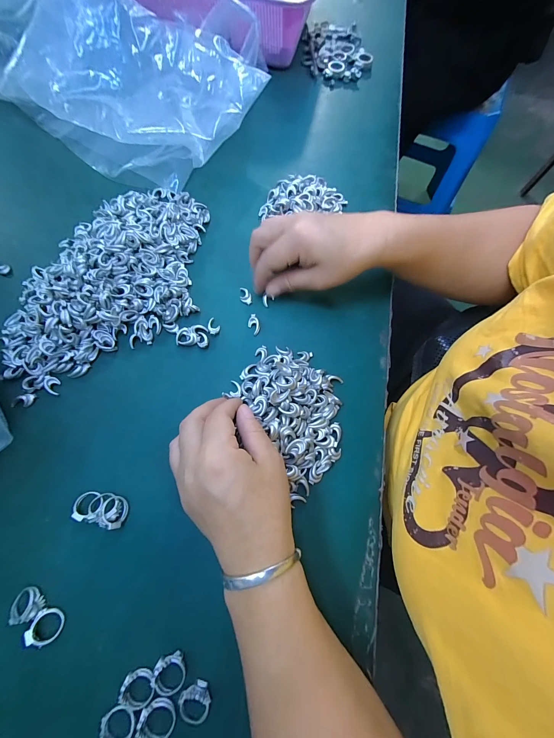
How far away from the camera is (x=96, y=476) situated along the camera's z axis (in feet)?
0.796

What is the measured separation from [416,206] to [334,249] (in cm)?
112.0

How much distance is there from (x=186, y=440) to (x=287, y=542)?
0.098m

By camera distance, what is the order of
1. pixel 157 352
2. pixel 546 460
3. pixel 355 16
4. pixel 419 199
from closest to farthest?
pixel 546 460 < pixel 157 352 < pixel 355 16 < pixel 419 199

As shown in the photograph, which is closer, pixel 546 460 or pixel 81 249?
pixel 546 460

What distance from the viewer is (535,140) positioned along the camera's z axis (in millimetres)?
1470

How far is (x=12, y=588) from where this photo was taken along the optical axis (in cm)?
21.1

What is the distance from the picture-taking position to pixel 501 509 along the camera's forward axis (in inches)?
5.74

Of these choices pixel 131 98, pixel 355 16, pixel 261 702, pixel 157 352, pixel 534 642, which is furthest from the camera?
pixel 355 16

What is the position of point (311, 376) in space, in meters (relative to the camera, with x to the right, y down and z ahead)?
(0.033, 0.007, 0.269)

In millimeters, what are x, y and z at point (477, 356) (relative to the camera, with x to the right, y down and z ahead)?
(148, -9, 205)

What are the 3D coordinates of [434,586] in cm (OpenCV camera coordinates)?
(8.8, 12.3, 15.7)

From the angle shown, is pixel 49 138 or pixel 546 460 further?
pixel 49 138

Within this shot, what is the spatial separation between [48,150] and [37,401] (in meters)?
0.348

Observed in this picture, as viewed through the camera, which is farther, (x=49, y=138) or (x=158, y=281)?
(x=49, y=138)

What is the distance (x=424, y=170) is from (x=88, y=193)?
1.471 metres

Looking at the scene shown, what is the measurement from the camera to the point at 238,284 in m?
0.310

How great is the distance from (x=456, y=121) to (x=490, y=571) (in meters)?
1.175

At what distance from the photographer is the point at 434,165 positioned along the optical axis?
1250 mm

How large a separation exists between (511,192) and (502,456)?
200.7 centimetres

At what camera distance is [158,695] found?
0.196 meters

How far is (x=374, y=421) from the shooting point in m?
0.267

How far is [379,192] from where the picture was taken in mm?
366
